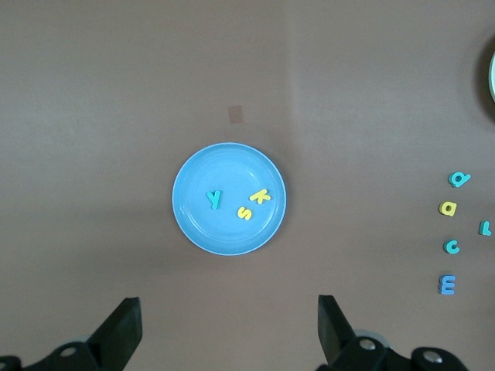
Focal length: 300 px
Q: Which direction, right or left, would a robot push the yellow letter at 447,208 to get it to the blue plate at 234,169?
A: left
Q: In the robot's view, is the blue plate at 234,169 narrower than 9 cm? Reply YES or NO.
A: NO
